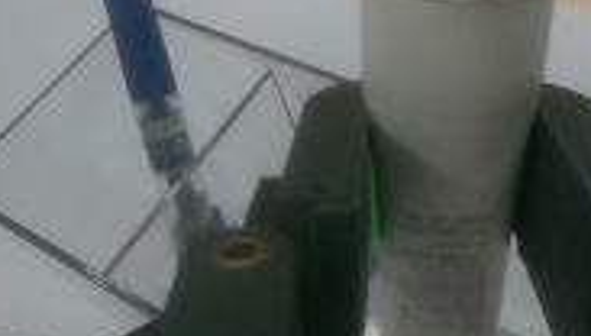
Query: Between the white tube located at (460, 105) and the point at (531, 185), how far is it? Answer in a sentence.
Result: The white tube located at (460, 105) lies at a distance from the point at (531, 185) of about 1.9 cm.
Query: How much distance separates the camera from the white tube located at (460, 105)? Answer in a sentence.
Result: Judging by eye, the white tube located at (460, 105) is 7.1 cm from the camera.
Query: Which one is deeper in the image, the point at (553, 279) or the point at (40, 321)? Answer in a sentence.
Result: When the point at (40, 321) and the point at (553, 279) are compared by camera distance, the farther is the point at (40, 321).
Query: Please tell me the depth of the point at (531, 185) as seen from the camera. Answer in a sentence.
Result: The estimated depth of the point at (531, 185) from the camera is 8.4 cm.
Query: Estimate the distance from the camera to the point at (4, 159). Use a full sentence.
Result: The camera's distance to the point at (4, 159) comes out to 16.8 cm.
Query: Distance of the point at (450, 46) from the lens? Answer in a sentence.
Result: The range from the camera to the point at (450, 46) is 6.7 cm.
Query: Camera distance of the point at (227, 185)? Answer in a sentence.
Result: The camera is separated from the point at (227, 185) by 16.7 cm.
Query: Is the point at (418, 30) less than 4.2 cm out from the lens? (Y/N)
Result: N.
